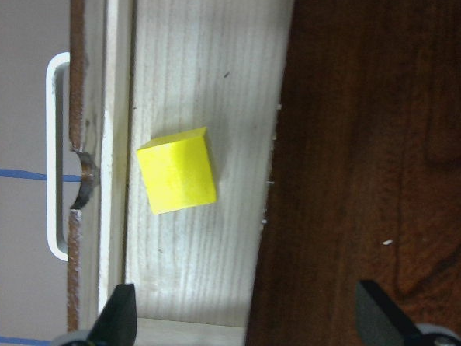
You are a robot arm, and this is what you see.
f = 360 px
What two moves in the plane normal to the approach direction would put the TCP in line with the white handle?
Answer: left 12.9 cm and up 11.3 cm
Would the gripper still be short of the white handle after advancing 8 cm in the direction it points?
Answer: yes
